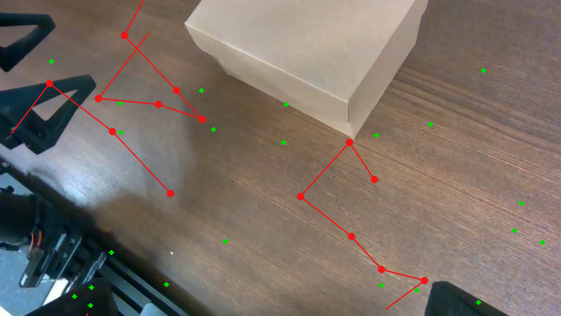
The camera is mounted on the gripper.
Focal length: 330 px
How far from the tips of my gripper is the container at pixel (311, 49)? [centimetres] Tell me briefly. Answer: The distance from the fingertips to the container at pixel (311, 49) is 25.1cm.
